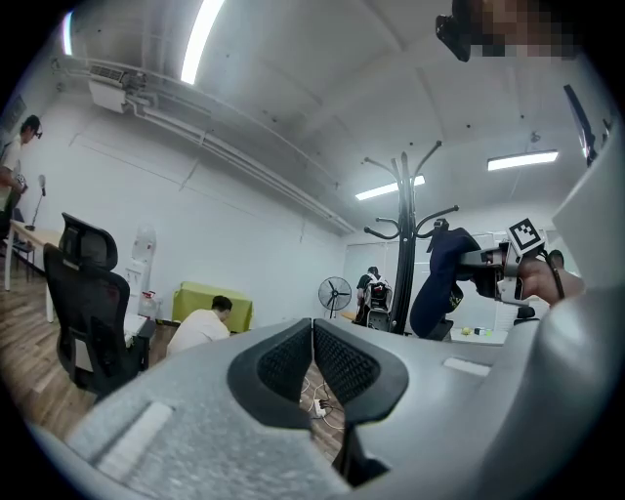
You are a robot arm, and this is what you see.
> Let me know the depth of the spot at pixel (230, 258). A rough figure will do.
Approx. 236 centimeters.
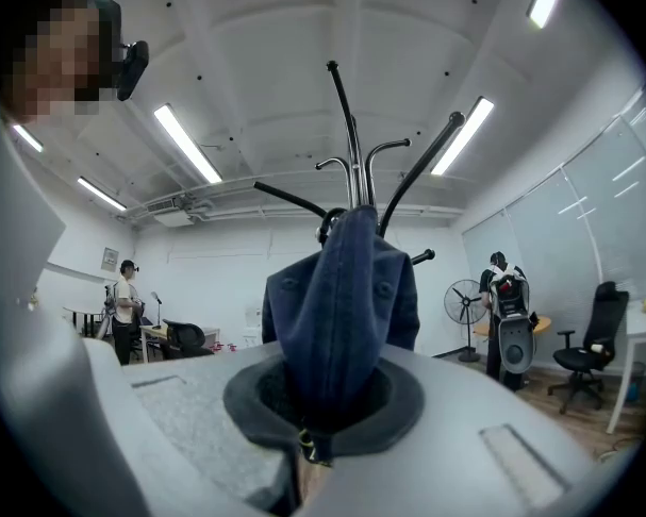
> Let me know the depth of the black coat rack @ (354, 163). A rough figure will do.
Approx. 25 centimeters.
